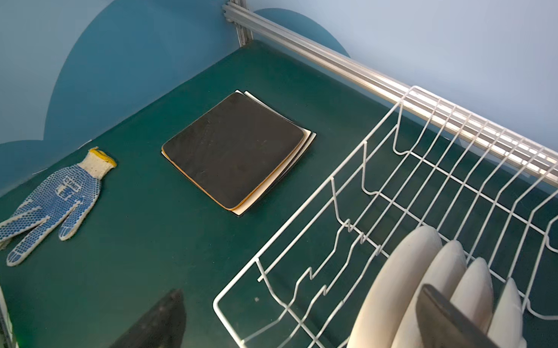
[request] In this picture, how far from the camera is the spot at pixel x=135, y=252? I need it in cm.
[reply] 44.9 cm or so.
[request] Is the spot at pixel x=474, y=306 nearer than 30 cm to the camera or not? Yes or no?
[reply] yes
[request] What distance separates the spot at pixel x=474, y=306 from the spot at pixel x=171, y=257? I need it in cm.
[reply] Somewhere around 40.7 cm.
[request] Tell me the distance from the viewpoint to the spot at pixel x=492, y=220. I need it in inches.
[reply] Somewhere near 15.7 in.
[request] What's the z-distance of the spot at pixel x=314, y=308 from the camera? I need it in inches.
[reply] Roughly 14.7 in from the viewpoint.
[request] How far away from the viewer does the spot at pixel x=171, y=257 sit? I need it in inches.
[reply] Looks like 17.2 in.
